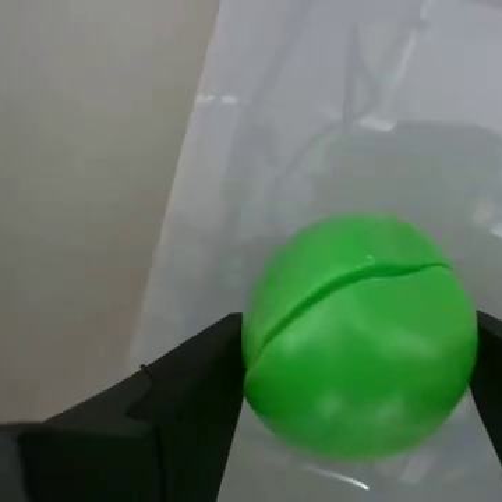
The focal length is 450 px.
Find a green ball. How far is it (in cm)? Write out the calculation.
Pixel: (359, 320)
Edge pixels: (359, 215), (359, 458)
Size in pixels = 458 - 215 = 243 px
True size ≈ 4.8 cm
Depth = focal length · true size / size in pixels = 450 · 4.8 / 243 = 8.9 cm
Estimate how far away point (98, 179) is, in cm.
13.3
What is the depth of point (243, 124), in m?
0.125
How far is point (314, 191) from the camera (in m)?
0.125
